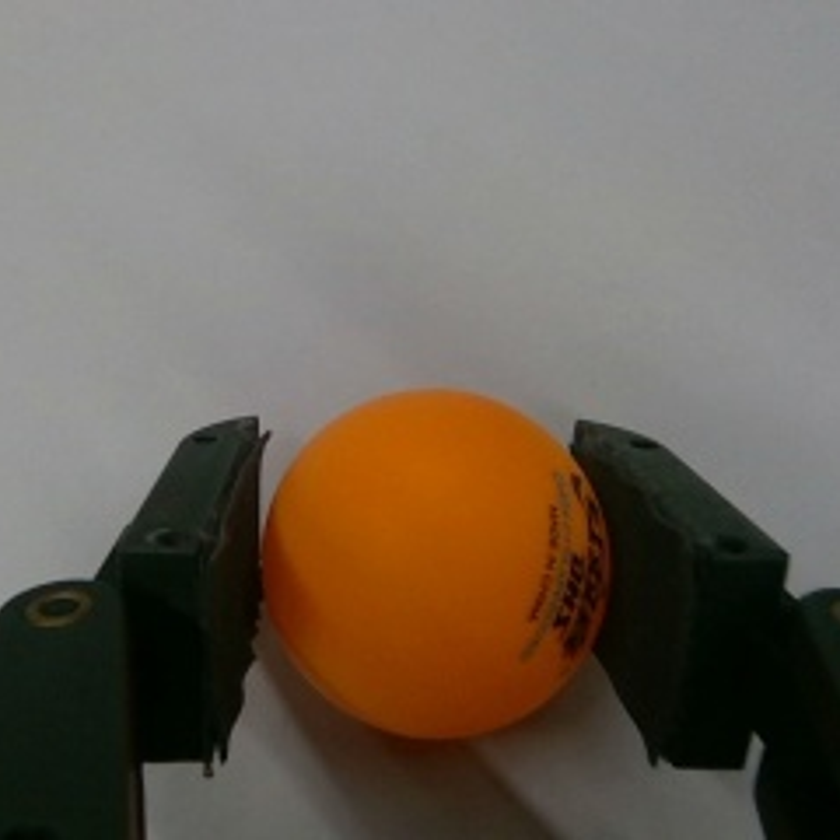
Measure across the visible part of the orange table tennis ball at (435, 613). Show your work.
True size ≈ 3.3 cm
Endpoints: (435, 390), (435, 736)
Size in the image = 736 − 390 = 346 px
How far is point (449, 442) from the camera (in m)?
0.071
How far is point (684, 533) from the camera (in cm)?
6.8
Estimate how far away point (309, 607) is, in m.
0.072
